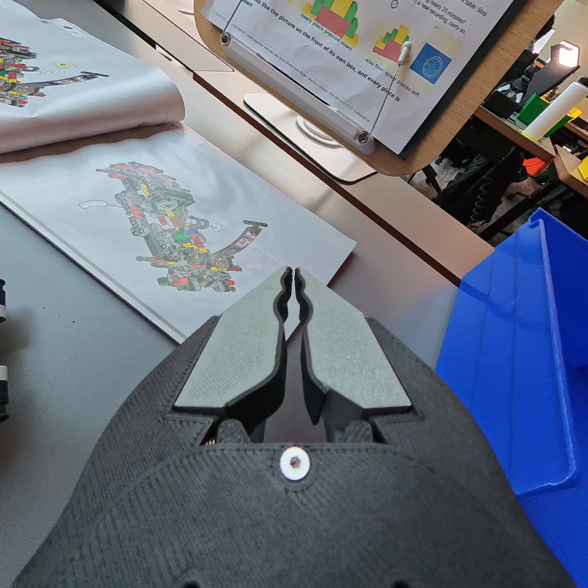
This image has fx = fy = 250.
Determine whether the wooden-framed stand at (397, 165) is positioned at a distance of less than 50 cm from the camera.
yes

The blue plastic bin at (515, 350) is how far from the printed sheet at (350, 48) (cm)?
32.3

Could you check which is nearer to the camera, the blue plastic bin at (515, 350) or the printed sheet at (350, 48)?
blue plastic bin

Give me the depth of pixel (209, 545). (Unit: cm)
4.0

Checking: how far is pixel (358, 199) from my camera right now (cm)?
34.3

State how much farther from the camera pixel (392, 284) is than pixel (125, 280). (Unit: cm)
10.0

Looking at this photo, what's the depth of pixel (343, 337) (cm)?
8.6

